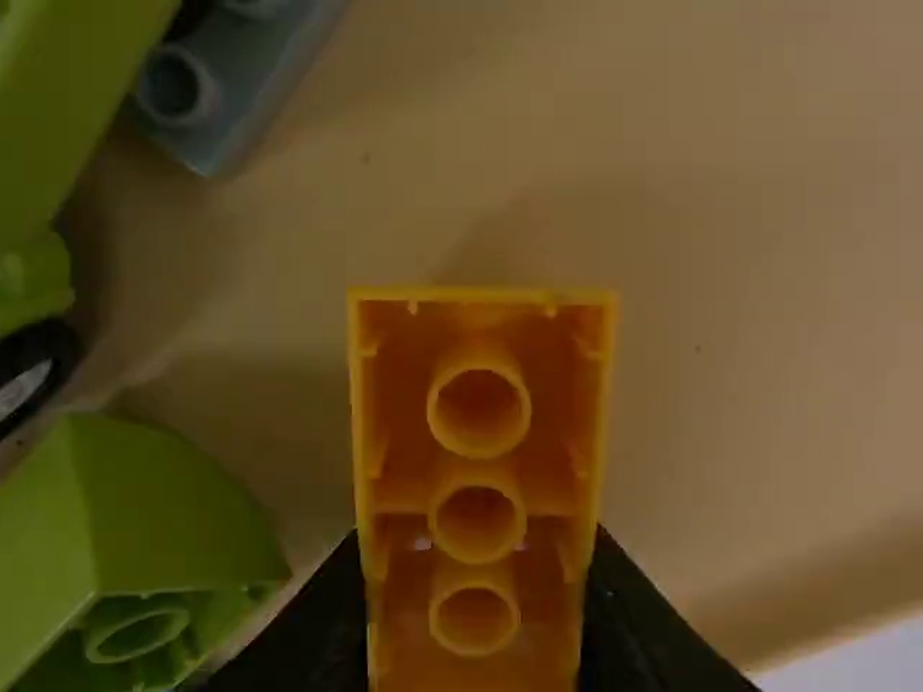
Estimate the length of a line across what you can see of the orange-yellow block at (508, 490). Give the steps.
Actual span ~ 3.2 cm
Endpoints: (355, 490), (599, 490)
Span in the image = 599 - 355 = 244 px
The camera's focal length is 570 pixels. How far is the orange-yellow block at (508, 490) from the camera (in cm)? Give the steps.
Depth = focal length * actual span / span in the image = 570 * 3.2 / 244 = 7.5 cm
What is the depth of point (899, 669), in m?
0.119
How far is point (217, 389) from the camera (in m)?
0.093
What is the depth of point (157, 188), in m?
0.084
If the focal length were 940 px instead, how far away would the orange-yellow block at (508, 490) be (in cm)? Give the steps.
Depth = focal length * actual span / span in the image = 940 * 3.2 / 244 = 12.3 cm
